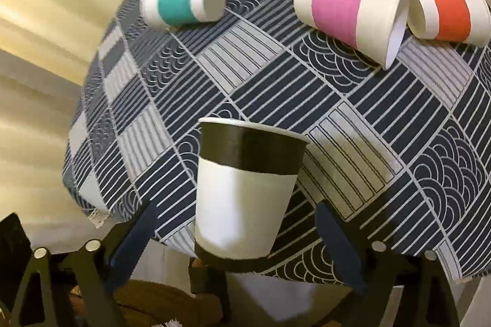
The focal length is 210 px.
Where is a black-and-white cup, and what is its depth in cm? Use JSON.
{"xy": [247, 190], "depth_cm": 11.1}
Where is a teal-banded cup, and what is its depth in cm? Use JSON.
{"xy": [182, 3], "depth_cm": 19.7}
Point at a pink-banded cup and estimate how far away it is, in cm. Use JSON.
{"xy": [347, 15], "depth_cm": 11.6}
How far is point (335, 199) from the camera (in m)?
0.142
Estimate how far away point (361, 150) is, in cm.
14.1
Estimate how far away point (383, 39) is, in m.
0.103
